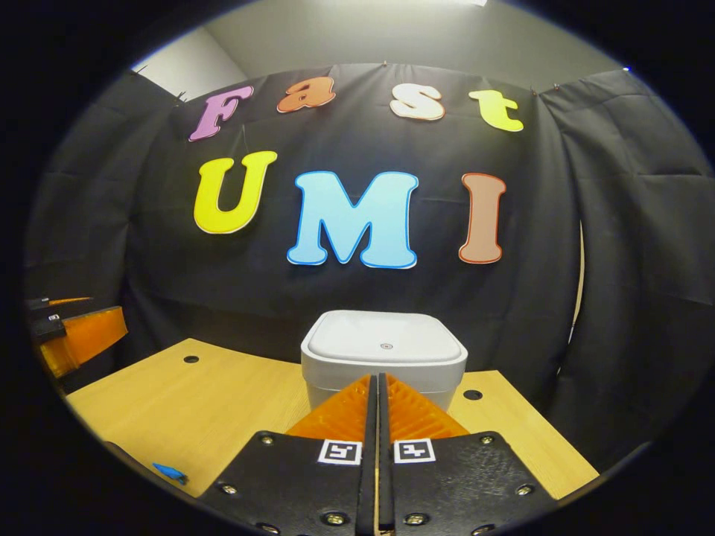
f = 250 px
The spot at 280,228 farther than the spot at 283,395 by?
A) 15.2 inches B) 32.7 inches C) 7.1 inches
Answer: C
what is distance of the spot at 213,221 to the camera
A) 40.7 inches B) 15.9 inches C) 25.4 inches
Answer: C
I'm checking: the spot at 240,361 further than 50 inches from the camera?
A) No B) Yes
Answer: A
